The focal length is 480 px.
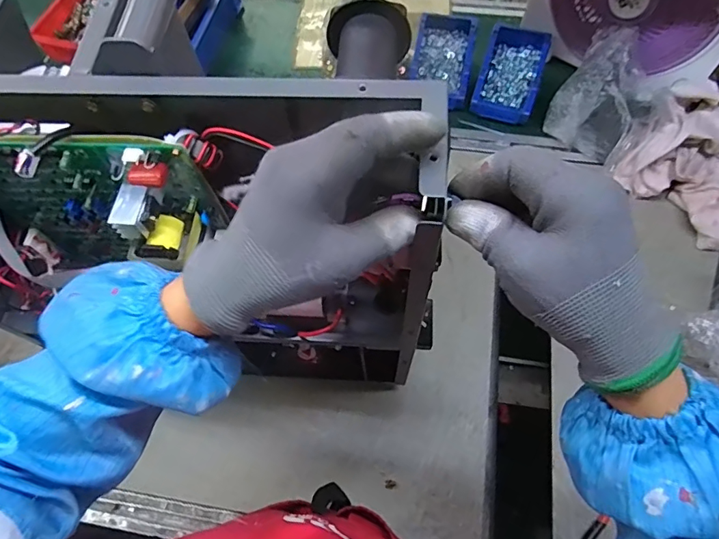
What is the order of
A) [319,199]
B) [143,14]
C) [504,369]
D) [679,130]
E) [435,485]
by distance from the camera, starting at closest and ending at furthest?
[319,199], [143,14], [435,485], [679,130], [504,369]

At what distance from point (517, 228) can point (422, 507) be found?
1.554 feet

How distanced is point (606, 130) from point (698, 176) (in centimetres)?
15.5

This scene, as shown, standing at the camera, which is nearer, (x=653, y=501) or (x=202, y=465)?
(x=653, y=501)

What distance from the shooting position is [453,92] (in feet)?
2.792

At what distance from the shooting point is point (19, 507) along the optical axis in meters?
0.265

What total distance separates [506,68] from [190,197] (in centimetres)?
73.1

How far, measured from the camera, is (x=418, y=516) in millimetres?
595

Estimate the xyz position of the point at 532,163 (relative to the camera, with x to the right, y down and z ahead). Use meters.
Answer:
(0.086, -0.053, 0.239)

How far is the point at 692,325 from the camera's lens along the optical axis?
23.84 inches

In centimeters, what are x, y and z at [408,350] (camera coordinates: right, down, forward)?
(4.9, 8.2, 48.4)

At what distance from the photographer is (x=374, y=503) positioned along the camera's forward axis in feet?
1.983

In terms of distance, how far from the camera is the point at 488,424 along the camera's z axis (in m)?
0.646

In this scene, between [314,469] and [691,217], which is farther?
[691,217]

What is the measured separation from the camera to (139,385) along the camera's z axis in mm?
255

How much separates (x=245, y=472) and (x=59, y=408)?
414mm

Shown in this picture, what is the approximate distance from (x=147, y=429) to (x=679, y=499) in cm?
32.0

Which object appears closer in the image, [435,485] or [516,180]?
[516,180]

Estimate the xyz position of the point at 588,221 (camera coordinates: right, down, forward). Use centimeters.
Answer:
(10.6, -2.2, 22.3)

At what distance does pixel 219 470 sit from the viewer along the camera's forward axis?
62.9 cm

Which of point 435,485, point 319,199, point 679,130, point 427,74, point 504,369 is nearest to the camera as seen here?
point 319,199

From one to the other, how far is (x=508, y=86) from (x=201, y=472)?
808 mm

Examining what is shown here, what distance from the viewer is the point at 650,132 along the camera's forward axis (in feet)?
2.498
